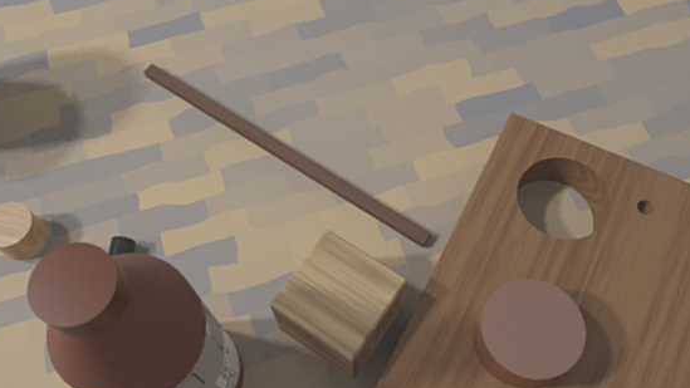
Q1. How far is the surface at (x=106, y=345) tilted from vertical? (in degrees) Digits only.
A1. 29

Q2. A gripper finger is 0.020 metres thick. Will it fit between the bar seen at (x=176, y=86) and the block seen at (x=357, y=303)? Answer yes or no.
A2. yes

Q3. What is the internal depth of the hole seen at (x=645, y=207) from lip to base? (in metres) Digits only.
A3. 0.006

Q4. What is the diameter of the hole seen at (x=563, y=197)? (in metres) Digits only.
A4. 0.053

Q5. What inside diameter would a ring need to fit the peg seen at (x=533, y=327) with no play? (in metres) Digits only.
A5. 0.051

